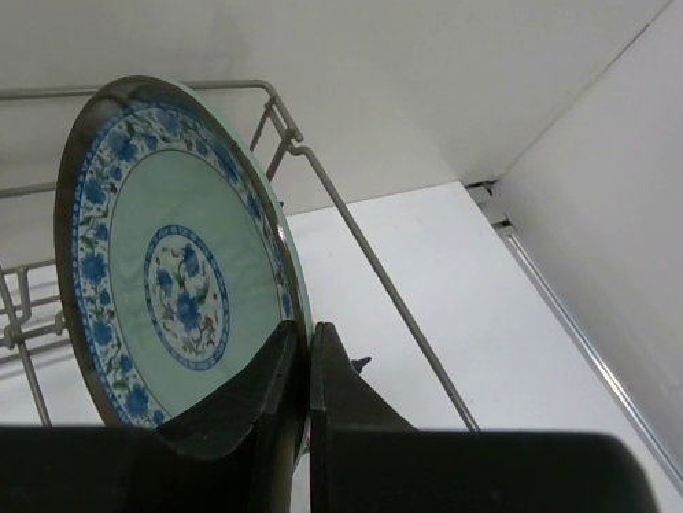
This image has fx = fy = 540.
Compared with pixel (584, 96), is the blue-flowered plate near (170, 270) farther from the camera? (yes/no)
no
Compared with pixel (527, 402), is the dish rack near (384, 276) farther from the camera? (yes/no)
no
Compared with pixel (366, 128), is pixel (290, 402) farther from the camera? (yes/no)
no
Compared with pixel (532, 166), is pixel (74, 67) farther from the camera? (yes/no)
no
